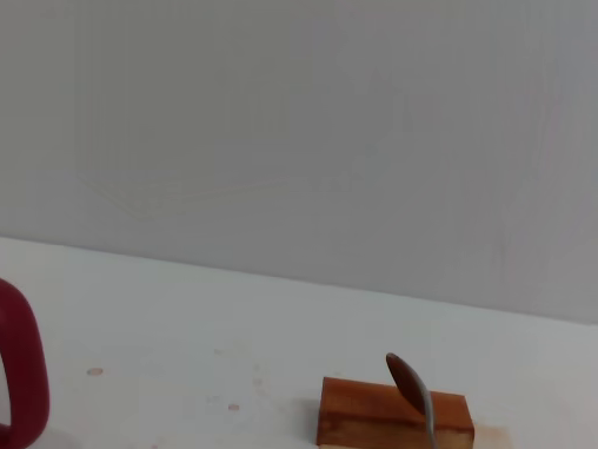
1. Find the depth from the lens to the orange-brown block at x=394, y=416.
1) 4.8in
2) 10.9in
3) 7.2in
2
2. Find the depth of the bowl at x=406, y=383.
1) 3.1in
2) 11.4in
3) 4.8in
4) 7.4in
2
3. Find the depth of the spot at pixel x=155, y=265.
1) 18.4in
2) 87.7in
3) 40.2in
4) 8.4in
1
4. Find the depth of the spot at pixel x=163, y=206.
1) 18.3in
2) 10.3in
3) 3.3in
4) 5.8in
1
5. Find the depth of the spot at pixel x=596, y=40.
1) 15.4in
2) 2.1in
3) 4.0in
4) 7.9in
1
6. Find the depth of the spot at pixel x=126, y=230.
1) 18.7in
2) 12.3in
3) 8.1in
1
